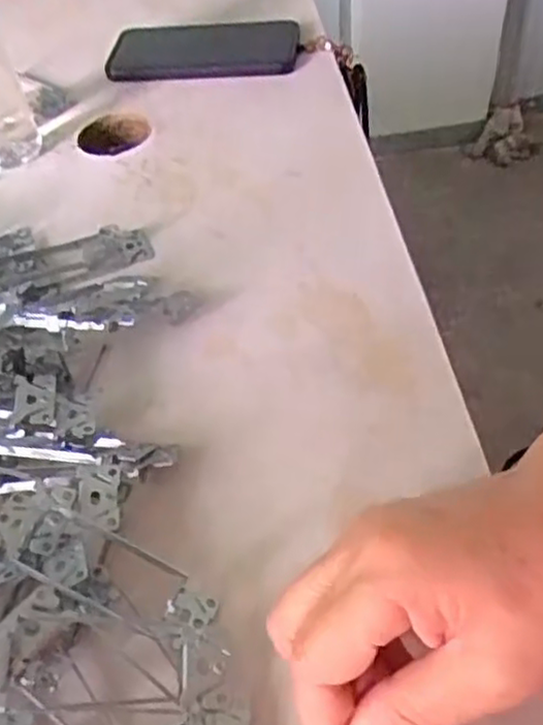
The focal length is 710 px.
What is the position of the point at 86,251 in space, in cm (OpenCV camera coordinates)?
(-12.1, -7.1, 47.0)

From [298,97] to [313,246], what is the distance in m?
0.169

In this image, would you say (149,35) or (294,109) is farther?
(149,35)

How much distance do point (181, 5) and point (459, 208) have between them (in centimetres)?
105.1

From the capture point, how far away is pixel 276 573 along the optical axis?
32.3 centimetres

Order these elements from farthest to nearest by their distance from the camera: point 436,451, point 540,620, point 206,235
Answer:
1. point 206,235
2. point 436,451
3. point 540,620

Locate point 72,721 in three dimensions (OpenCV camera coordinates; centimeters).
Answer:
(-8.2, 14.9, 27.7)

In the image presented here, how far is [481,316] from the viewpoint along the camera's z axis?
4.539 feet

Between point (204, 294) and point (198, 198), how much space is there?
101 millimetres

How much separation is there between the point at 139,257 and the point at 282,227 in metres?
0.098

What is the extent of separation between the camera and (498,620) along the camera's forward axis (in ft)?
0.712

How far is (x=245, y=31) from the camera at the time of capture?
629 mm

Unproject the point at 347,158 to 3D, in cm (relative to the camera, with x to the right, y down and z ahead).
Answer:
(5.4, -14.4, 52.5)

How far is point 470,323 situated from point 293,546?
1.130 meters

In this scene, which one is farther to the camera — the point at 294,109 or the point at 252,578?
the point at 294,109

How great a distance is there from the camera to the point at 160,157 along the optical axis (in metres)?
0.551

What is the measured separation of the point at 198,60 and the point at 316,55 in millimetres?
99

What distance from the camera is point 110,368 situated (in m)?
0.413

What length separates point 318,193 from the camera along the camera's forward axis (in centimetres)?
51.0

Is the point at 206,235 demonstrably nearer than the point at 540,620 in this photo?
No

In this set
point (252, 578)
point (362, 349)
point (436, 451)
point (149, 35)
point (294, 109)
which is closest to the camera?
point (252, 578)

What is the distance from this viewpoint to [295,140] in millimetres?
540

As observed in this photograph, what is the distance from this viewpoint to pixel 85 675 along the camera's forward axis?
0.289 meters
